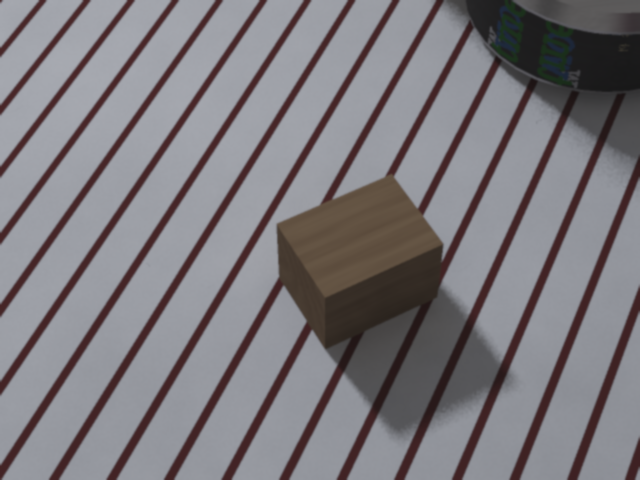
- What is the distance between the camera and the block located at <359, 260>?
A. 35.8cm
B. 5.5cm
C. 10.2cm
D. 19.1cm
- A
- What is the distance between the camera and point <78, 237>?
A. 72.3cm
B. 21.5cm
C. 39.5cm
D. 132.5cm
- C
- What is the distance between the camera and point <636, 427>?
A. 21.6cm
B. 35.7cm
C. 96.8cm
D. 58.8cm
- B
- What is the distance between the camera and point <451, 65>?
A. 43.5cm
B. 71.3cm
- A
